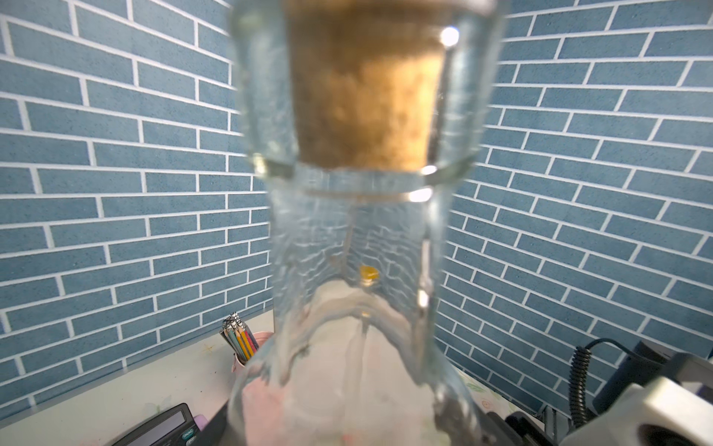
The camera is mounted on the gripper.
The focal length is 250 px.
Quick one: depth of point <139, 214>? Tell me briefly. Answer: Roughly 46.4 cm from the viewpoint.
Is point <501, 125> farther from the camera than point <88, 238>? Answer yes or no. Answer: yes
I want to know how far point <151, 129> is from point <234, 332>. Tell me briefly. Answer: Somewhere around 36.1 cm.
